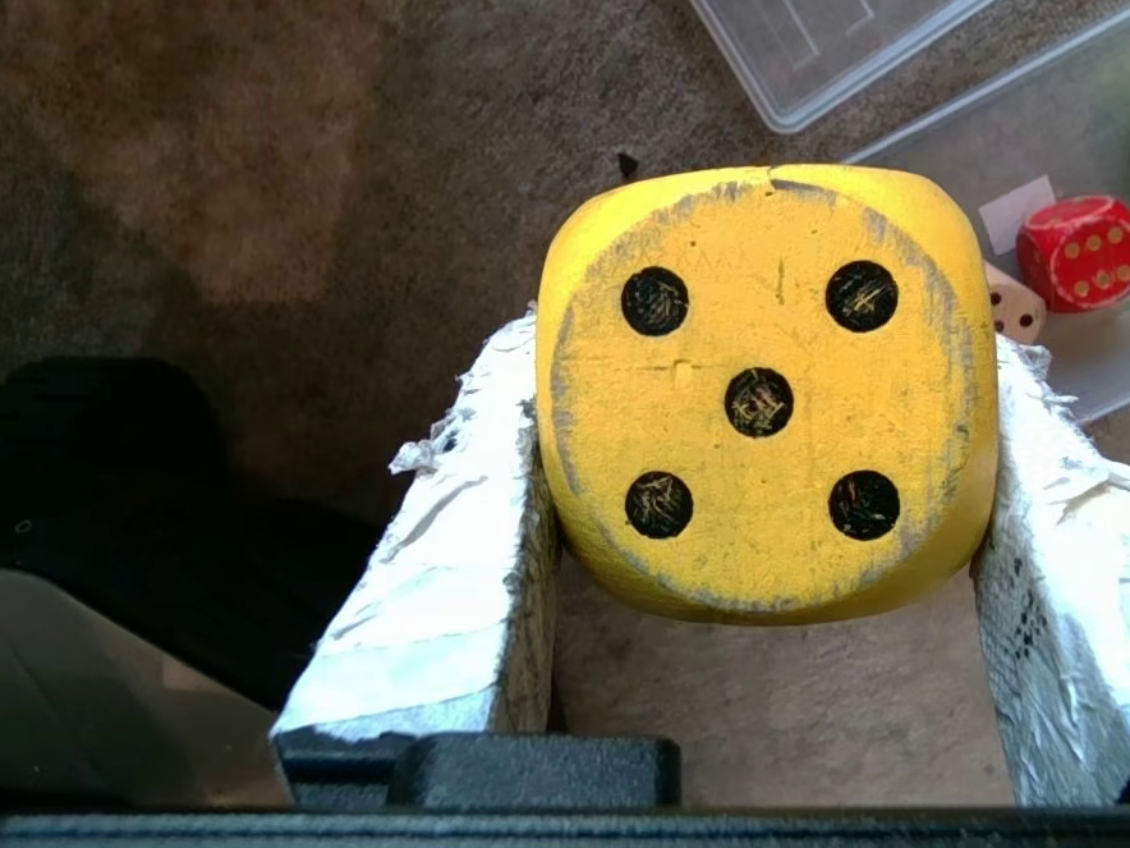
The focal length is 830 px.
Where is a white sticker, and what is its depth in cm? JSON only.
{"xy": [1004, 212], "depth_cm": 45.8}
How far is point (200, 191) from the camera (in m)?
0.47
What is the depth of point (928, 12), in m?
0.42
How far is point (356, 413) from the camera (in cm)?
51.1
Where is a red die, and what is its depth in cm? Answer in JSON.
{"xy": [1083, 255], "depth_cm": 41.7}
